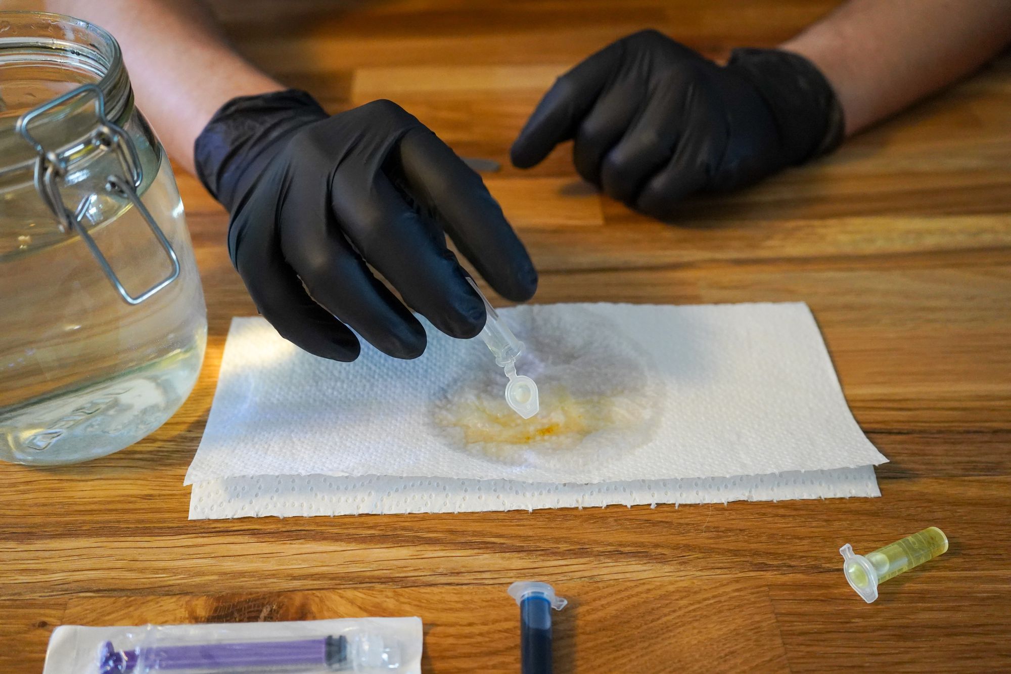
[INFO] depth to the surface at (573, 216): 474 millimetres
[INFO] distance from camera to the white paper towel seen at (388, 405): 383 millimetres
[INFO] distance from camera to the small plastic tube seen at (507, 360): 371 millimetres
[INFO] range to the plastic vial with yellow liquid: 332 millimetres
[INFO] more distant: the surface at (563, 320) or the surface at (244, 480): the surface at (563, 320)
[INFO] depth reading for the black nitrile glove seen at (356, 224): 351 millimetres
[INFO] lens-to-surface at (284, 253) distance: 364 millimetres
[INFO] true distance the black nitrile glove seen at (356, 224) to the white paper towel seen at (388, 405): 72 millimetres
